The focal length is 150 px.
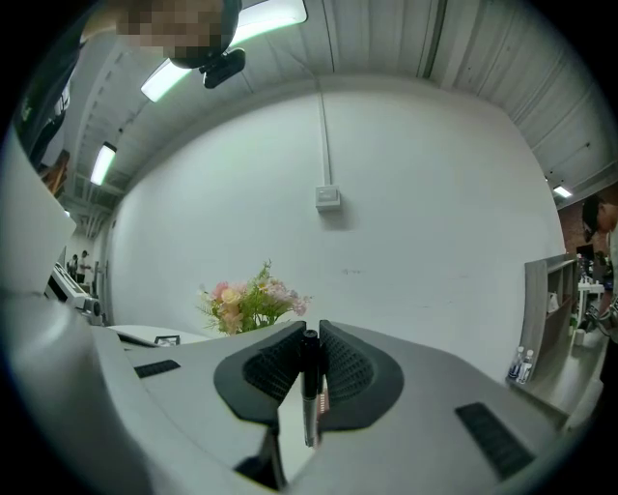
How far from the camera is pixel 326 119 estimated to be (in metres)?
0.635

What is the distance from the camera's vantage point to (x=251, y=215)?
2.000 feet

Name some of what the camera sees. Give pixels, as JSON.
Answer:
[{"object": "marker", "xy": [309, 392]}]

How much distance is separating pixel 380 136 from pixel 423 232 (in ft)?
1.596

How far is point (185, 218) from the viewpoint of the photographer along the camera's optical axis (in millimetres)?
720

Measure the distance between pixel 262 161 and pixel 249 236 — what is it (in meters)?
0.393

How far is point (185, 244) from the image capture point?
682 millimetres

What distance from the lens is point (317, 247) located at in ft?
1.721

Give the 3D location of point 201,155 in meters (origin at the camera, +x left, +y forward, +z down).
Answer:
(0.819, 0.821, -0.689)

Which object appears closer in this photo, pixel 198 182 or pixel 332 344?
pixel 332 344

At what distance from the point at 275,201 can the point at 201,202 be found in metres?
0.503

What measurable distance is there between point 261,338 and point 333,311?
0.444m

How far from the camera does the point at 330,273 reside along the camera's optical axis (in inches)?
19.66

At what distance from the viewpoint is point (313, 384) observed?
0.082 meters

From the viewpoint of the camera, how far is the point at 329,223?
1.740 feet

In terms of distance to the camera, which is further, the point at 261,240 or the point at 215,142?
the point at 215,142

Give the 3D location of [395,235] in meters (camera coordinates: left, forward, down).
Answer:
(-0.297, 0.476, -0.045)
